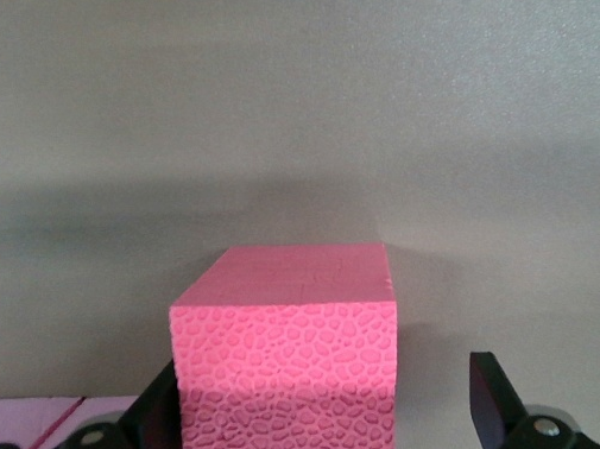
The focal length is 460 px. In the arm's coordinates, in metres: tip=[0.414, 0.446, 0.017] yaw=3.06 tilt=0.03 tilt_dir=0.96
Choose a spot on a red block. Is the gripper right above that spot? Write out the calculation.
Red block: pixel (284, 331)
Spot straight below the gripper: (334, 361)
Gap right in the image: about -0.010 m
Gap up in the image: about 0.030 m
Image right, in the arm's axes = (cos(yaw), sin(yaw)) = (cos(3.06), sin(3.06)) = (-0.997, 0.082)
Image up, in the arm's axes = (-sin(yaw), cos(yaw)) = (-0.082, -0.997)
Move = gap right * image right + gap up * image up = -0.010 * (-0.997, 0.082) + 0.030 * (-0.082, -0.997) = (0.008, -0.031) m
Target = tip + move = (0.414, 0.446) + (0.008, -0.031) = (0.422, 0.415) m
Length of the move = sqrt(0.008^2 + (-0.031)^2) = 0.032 m
Lined up (within 0.02 m)? 0.032 >= 0.02, so no
